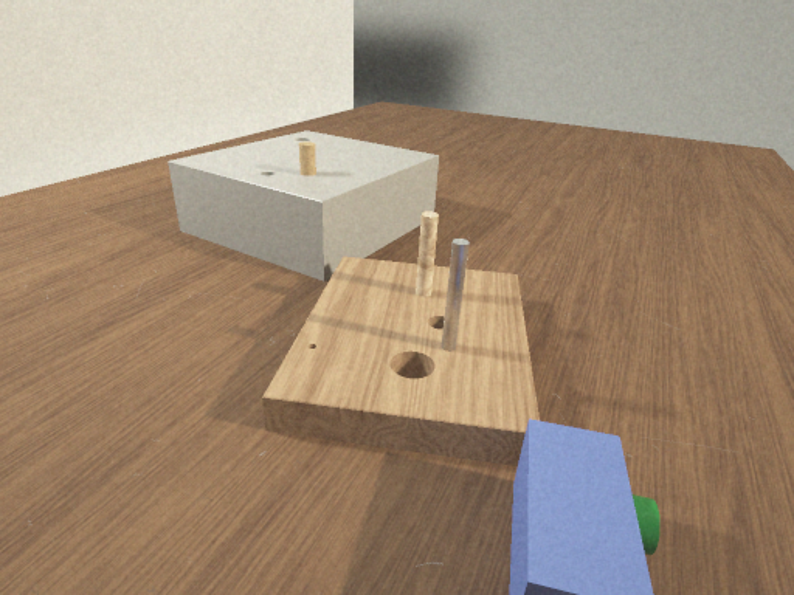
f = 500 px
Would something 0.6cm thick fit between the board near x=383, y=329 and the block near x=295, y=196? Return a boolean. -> true
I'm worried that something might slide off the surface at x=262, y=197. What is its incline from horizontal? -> roughly 90°
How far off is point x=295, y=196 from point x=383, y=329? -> roughly 12.2cm
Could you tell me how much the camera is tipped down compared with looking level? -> roughly 29°
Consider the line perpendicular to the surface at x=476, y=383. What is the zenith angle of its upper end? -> roughly 0°
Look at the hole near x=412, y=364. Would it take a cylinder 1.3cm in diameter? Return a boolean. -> true
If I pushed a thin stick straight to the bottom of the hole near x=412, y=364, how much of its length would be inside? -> roughly 1.1cm
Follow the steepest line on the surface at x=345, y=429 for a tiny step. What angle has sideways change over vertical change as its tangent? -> roughly 0°
